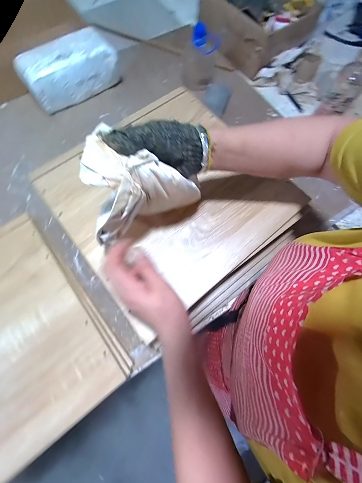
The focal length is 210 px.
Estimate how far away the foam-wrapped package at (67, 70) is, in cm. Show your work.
Opposite edges: (26, 87), (116, 50)
True size ≈ 27.0 cm
Size in the image = sqrt((116 - 26)^2 + (87 - 50)^2) = 97 px
Depth = focal length * true size / size in the image = 210 * 27.0 / 97 = 58.5 cm
